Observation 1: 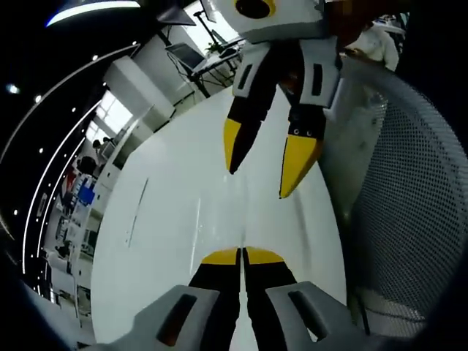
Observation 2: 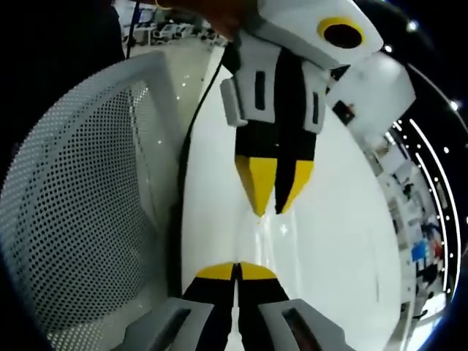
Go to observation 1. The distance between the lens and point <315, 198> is 0.21 meters.
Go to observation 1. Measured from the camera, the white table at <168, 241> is 0.31 meters away.
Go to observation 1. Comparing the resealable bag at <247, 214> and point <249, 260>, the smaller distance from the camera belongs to point <249, 260>.
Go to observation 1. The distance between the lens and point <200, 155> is 0.44 meters.
